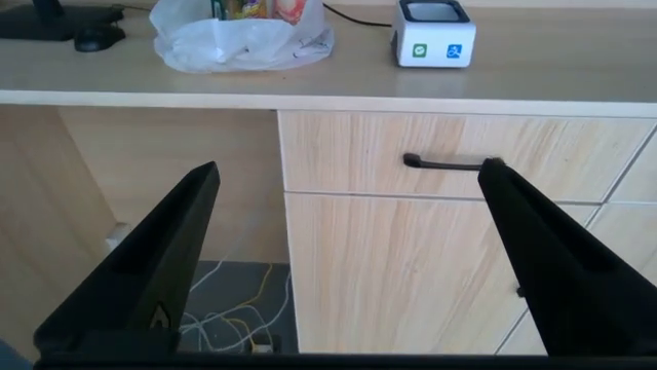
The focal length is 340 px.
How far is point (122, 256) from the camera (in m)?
0.077
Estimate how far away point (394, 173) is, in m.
0.457
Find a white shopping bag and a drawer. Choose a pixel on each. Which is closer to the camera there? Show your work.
White shopping bag: pixel (203, 44), depth ≈ 35.8 cm
Drawer: pixel (343, 149), depth ≈ 43.5 cm
Depths: 35.8 < 43.5
Answer: white shopping bag
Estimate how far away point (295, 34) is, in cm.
41.7
